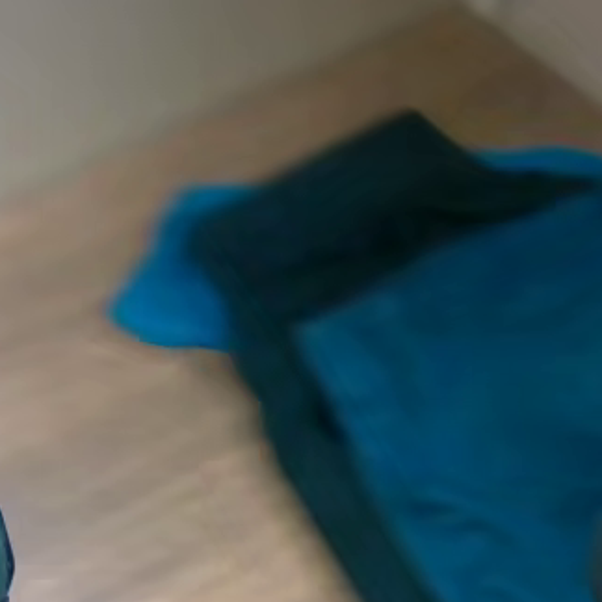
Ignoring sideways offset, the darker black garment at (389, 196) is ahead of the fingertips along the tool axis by 29.6 cm.
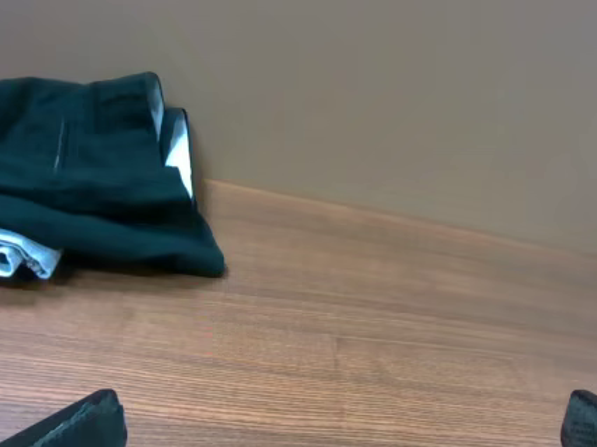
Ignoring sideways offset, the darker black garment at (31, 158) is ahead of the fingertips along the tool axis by 33.6 cm.
